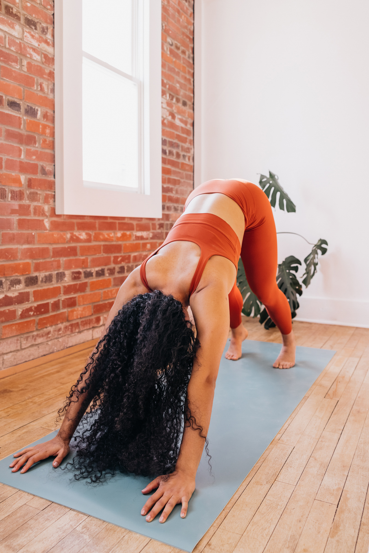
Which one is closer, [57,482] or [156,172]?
[57,482]

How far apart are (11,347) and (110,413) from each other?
127 cm

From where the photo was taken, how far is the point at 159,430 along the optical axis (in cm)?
134

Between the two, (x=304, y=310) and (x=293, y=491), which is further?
(x=304, y=310)

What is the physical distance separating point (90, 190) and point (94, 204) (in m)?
0.11

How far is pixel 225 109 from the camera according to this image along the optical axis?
439 centimetres

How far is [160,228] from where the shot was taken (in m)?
3.93

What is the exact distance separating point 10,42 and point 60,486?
7.45 feet

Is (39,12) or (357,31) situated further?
(357,31)

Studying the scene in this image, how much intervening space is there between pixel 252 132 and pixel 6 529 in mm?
3913

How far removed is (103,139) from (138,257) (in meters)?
0.98

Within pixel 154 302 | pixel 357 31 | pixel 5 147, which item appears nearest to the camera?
pixel 154 302

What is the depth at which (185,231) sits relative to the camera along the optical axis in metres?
1.59

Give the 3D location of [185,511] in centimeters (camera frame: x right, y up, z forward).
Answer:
(0, -67, 120)

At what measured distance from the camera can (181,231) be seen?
161cm

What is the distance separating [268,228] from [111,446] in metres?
1.22

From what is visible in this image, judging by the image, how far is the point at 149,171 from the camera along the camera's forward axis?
373cm

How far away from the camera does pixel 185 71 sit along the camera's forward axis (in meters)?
4.30

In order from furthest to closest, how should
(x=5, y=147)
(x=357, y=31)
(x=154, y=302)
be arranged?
(x=357, y=31)
(x=5, y=147)
(x=154, y=302)

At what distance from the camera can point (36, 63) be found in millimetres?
2525

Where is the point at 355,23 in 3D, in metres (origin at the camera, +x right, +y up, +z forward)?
(1.49, 2.19, 3.70)

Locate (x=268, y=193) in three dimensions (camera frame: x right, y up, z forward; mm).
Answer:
(736, 723, 3727)

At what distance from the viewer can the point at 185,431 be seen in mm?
1334
